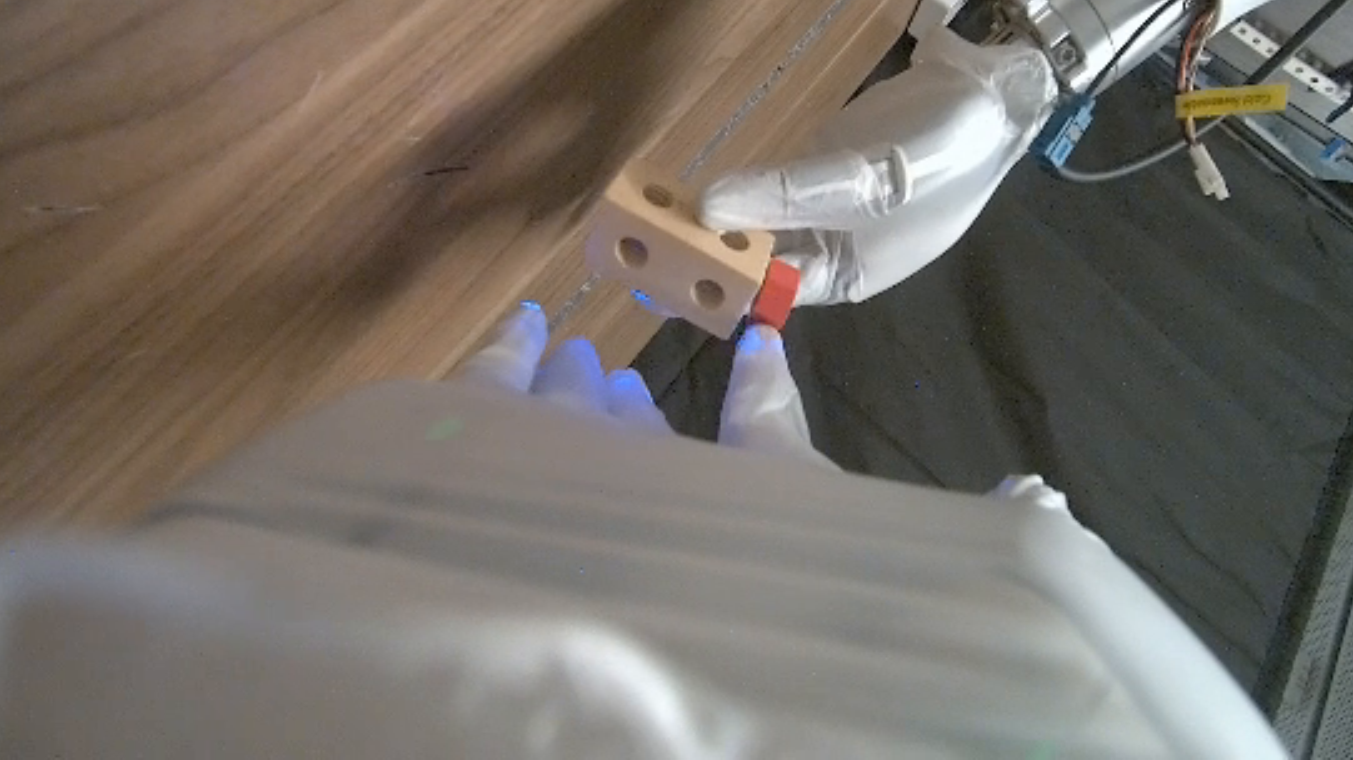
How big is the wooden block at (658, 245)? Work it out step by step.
Real size: about 6.5 cm
Edge pixels: (596, 216), (755, 290)
Size in the image = sqrt((755 - 596)^2 + (290 - 216)^2) = 175 px
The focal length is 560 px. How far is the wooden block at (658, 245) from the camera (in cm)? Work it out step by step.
Distance from the camera = focal length * real size / size in the image = 560 * 6.5 / 175 = 20.8 cm
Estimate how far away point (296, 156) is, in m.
0.178
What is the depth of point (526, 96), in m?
0.249
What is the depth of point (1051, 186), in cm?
84.4
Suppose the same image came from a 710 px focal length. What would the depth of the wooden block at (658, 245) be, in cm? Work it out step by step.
Distance from the camera = focal length * real size / size in the image = 710 * 6.5 / 175 = 26.4 cm
